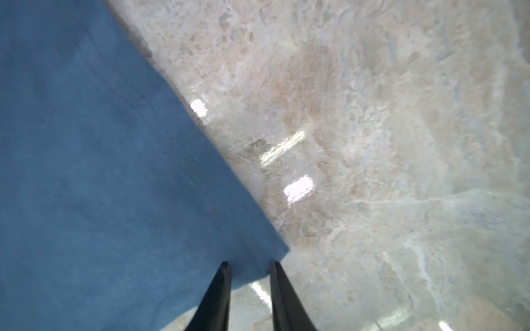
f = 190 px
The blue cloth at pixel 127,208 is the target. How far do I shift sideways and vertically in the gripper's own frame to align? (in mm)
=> left: 64 millimeters / up: 28 millimeters
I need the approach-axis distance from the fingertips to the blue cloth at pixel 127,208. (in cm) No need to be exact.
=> 1 centimeter
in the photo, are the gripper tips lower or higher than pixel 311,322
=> higher
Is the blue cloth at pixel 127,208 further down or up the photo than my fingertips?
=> up
